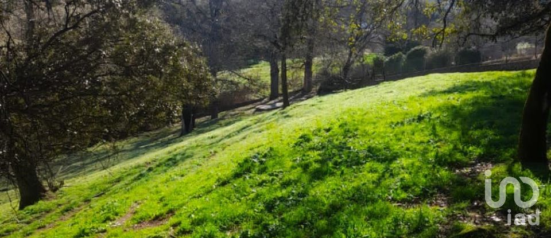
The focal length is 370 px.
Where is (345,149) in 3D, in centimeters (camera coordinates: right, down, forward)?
(236, 103, 1243)

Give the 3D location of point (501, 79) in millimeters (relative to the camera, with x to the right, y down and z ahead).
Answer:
(11769, -2058, 19094)

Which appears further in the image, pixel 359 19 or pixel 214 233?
pixel 359 19

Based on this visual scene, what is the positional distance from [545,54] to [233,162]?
34.6 ft

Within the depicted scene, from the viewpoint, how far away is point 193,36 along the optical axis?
153ft

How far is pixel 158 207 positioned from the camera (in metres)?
12.1

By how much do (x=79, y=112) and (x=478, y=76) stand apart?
21545mm

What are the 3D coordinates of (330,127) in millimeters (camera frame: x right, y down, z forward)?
(2345, 368, 15719)

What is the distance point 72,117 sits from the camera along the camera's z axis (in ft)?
45.7

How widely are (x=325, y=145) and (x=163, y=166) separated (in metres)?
11.6

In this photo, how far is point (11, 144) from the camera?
9469mm

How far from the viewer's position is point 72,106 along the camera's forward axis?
13.8 meters

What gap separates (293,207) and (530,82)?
13.8 m

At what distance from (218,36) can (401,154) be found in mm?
42558

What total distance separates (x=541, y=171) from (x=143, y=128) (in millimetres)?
18876

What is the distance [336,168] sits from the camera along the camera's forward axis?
428 inches

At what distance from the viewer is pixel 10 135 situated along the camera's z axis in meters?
8.96

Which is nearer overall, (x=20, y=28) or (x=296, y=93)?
(x=20, y=28)

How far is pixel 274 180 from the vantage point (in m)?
11.1

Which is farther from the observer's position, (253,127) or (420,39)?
(253,127)

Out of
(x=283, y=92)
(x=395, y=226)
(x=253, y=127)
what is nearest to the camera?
(x=395, y=226)

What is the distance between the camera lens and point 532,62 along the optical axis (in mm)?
34469

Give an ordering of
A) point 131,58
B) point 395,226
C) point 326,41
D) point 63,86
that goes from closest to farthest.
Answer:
point 395,226
point 63,86
point 131,58
point 326,41
